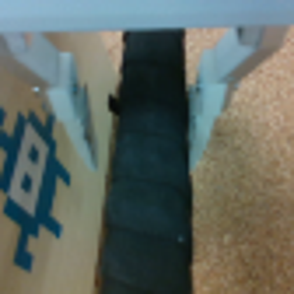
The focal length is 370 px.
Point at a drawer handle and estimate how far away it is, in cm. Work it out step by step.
Location: (148, 176)
Opposite edges: (113, 161), (187, 161)
Size in the image = 187 - 113 = 74 px
True size ≈ 2.5 cm
Depth = focal length · true size / size in the image = 370 · 2.5 / 74 = 12.5 cm
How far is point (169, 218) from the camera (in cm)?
11.3
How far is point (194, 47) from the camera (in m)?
0.375
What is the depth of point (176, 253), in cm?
10.8
